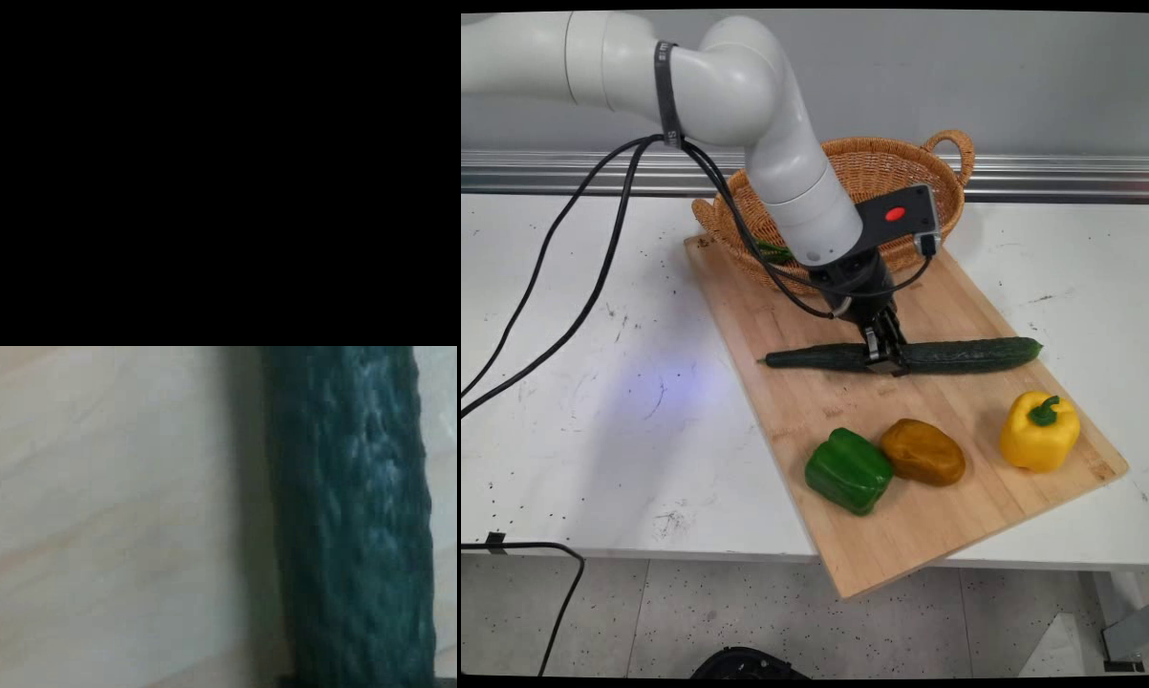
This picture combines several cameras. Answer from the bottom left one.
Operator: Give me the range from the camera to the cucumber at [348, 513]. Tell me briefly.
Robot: About 16.6 centimetres.
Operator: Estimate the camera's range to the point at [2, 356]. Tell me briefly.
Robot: 24.2 centimetres from the camera.
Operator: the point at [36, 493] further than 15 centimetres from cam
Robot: Yes
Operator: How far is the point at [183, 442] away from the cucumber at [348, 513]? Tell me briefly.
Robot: Looks like 8.0 centimetres.
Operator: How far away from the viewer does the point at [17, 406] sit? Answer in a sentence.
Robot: Its depth is about 23.8 centimetres.
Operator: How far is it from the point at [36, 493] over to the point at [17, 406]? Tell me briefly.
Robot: Approximately 2.6 centimetres.
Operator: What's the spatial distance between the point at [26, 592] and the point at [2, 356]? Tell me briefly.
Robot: Somewhere around 6.7 centimetres.
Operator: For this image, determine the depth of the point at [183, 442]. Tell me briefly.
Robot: 23.5 centimetres.
